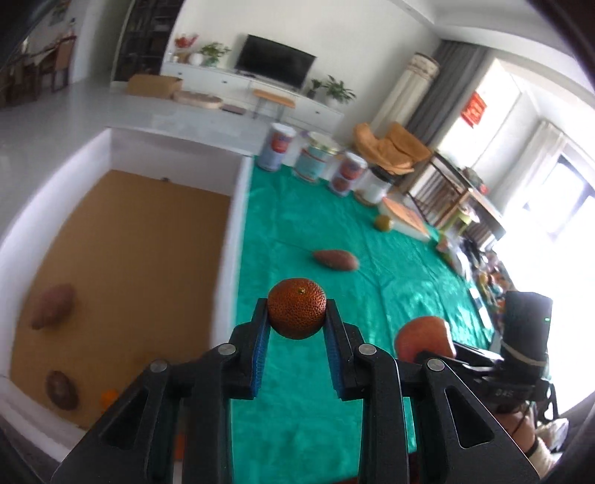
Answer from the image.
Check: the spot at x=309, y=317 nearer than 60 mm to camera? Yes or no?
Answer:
No.
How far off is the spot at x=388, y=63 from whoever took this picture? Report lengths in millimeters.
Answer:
Relative to the camera, the spot at x=388, y=63 sits at a depth of 2060 mm.
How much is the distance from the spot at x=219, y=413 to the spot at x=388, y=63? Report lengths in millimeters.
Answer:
The estimated distance from the spot at x=388, y=63 to the spot at x=219, y=413 is 3353 mm.
